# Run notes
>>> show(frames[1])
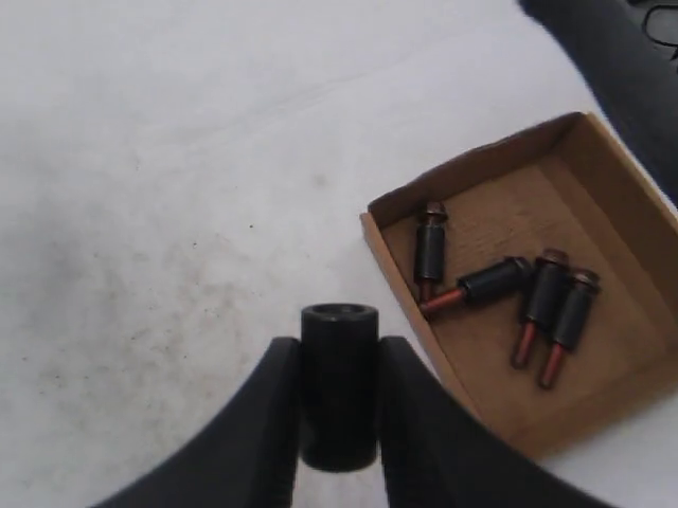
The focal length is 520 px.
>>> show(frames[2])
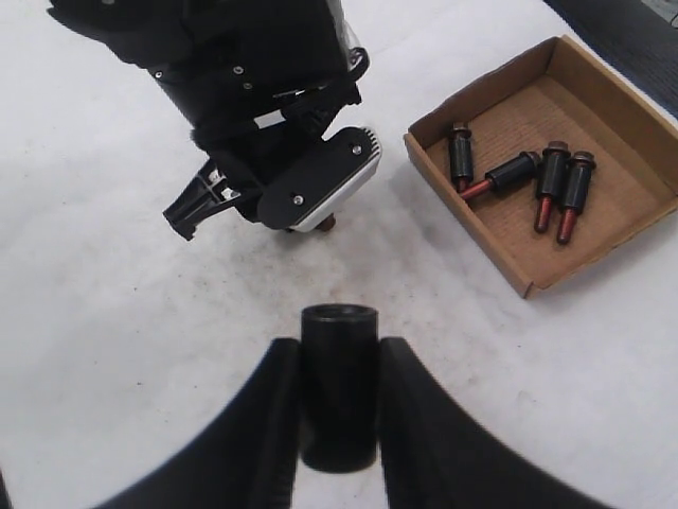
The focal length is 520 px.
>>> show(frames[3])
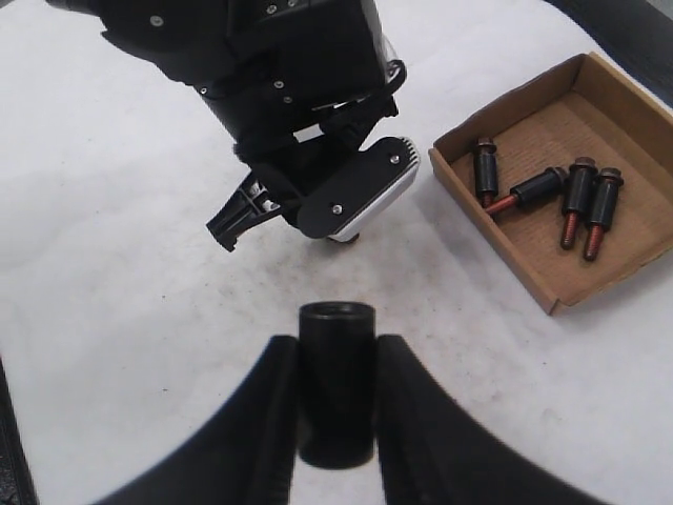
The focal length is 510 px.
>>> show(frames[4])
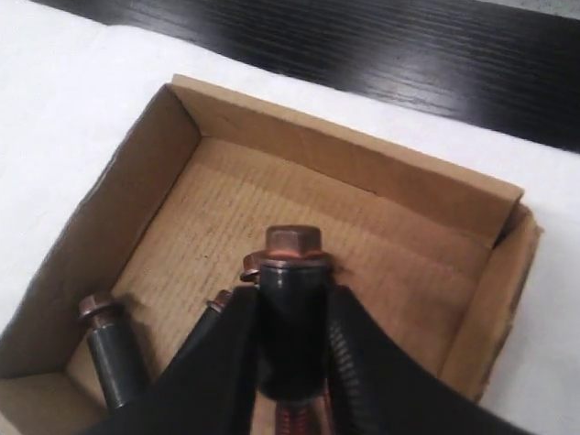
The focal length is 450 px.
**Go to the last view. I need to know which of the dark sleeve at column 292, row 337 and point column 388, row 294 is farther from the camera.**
point column 388, row 294

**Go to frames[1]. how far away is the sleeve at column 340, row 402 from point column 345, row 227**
8.8 inches or so.

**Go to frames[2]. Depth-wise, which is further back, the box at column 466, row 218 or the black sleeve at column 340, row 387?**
That would be the box.

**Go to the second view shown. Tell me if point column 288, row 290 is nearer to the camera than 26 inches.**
yes

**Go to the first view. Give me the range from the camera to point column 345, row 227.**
It's about 12.9 inches away.

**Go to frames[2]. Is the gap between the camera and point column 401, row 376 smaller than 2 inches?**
no

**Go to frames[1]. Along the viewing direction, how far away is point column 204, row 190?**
It's roughly 13.1 inches from the lens.

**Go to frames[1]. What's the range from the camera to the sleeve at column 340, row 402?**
It's roughly 4.3 inches from the lens.

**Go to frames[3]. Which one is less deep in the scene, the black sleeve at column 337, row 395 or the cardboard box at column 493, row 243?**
Looks like the black sleeve.

